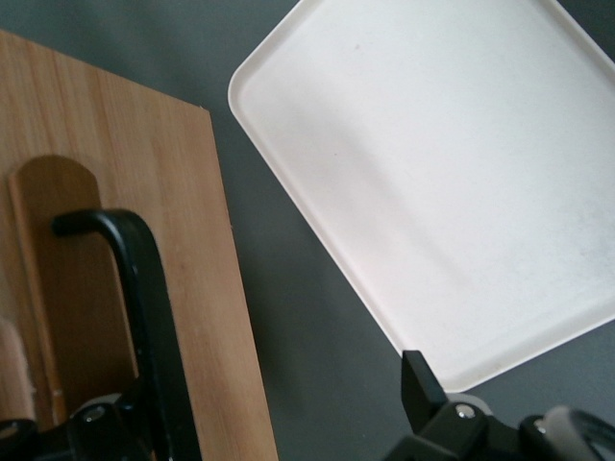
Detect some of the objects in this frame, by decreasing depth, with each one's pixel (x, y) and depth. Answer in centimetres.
1. white plastic tray: [455, 160]; 32.7 cm
2. wooden board: [151, 154]; 19.2 cm
3. wooden board: [82, 333]; 13.4 cm

